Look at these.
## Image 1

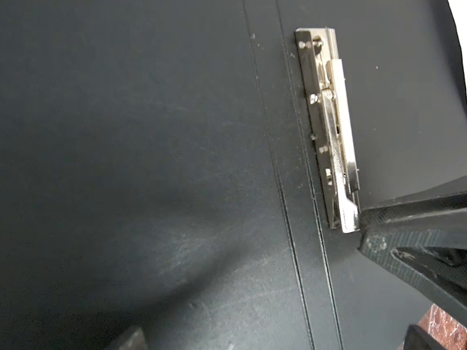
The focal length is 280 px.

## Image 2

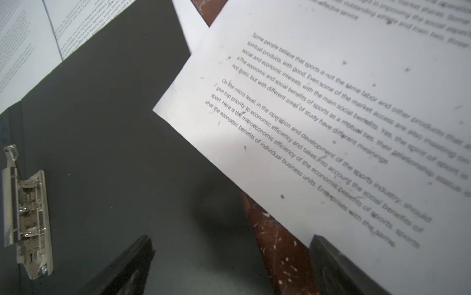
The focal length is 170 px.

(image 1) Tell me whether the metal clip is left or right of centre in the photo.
right

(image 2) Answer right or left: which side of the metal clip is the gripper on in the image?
right

